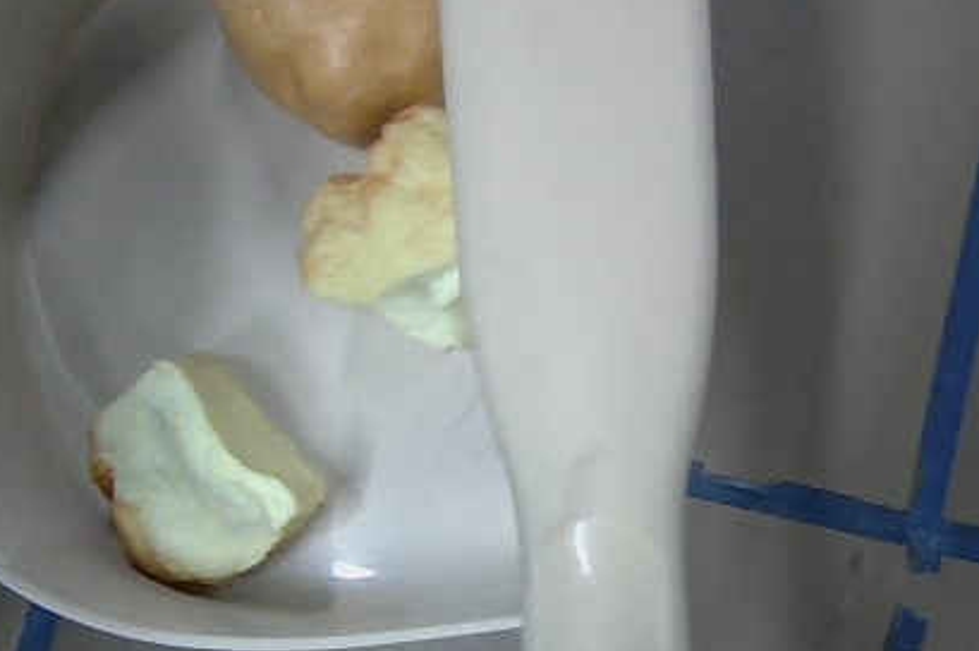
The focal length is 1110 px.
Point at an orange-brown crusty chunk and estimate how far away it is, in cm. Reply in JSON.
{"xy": [207, 470], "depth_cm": 29.9}
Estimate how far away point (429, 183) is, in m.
0.287
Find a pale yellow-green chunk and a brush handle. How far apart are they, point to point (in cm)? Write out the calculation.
Pale yellow-green chunk: at (381, 247), depth: about 29.4 cm
Brush handle: at (580, 295), depth: about 16.3 cm
Offset in the image plane: about 5.2 cm
Depth offset = 29.4 - 16.3 = 13.1 cm
Total distance = sqrt(offset in the image plane^2 + depth offset^2) = sqrt(5.2^2 + 13.1^2) = 14.1 cm
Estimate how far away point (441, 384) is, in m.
0.322
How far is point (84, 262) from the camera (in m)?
0.334
